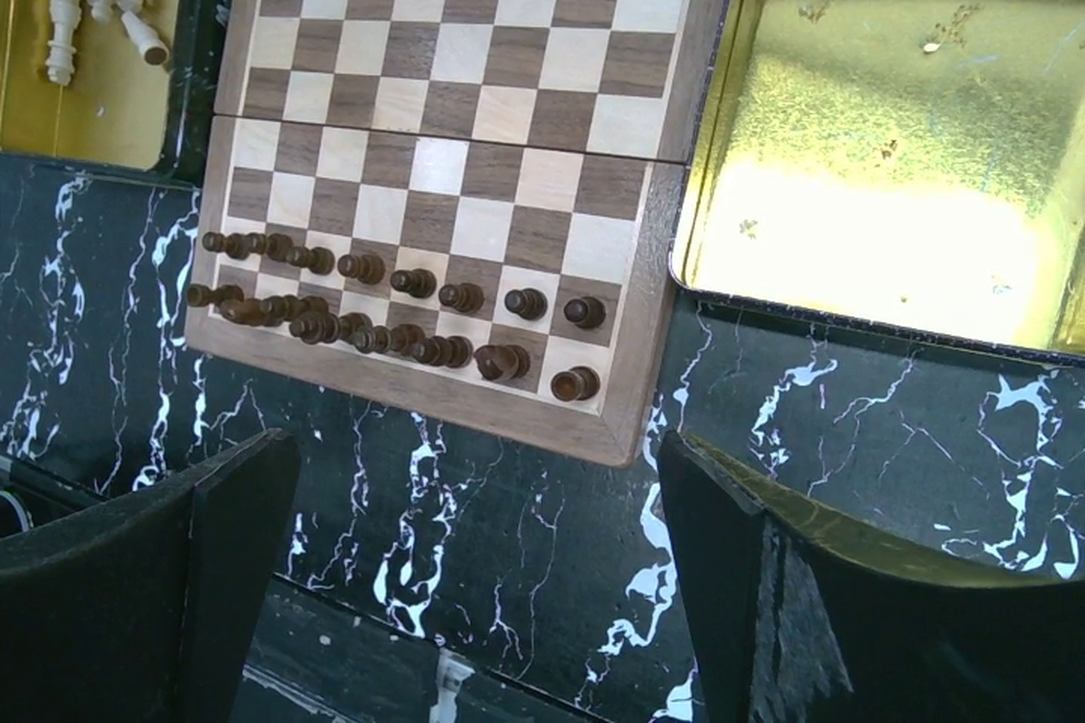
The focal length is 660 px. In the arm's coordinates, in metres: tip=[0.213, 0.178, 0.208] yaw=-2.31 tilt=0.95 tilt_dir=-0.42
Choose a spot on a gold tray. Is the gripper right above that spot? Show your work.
Gold tray: pixel (916, 199)
Going straight down, the gripper lands at: (631, 408)
Error right in the picture ≈ 0.120 m
Error up in the picture ≈ 0.091 m
Picture right, in the arm's axes = (cos(yaw), sin(yaw)) = (cos(-2.31), sin(-2.31)) = (-0.674, -0.739)
Picture up, in the arm's axes = (-sin(yaw), cos(yaw)) = (0.739, -0.674)
Move = error right × picture right + error up × picture up = 0.120 × (-0.674, -0.739) + 0.091 × (0.739, -0.674) = (-0.014, -0.150) m
New position = tip + move = (0.213, 0.178) + (-0.014, -0.150) = (0.199, 0.028) m
Length of the move = √((-0.014)² + (-0.150)²) = 0.151 m
Lined up (within 0.02 m)? 0.151 ≥ 0.02, so no
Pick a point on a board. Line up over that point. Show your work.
Board: pixel (495, 210)
Going straight down, the gripper lands at: (631, 408)
Error right in the picture ≈ -0.068 m
Error up in the picture ≈ 0.098 m
Picture right, in the arm's axes = (cos(yaw), sin(yaw)) = (cos(-2.31), sin(-2.31)) = (-0.674, -0.739)
Picture up, in the arm's axes = (-sin(yaw), cos(yaw)) = (0.739, -0.674)
Move = error right × picture right + error up × picture up = -0.068 × (-0.674, -0.739) + 0.098 × (0.739, -0.674) = (0.118, -0.016) m
New position = tip + move = (0.213, 0.178) + (0.118, -0.016) = (0.331, 0.162) m
Length of the move = √(0.118² + (-0.016)²) = 0.119 m
Lined up already (within 0.02 m)? 0.119 ≥ 0.02, so no
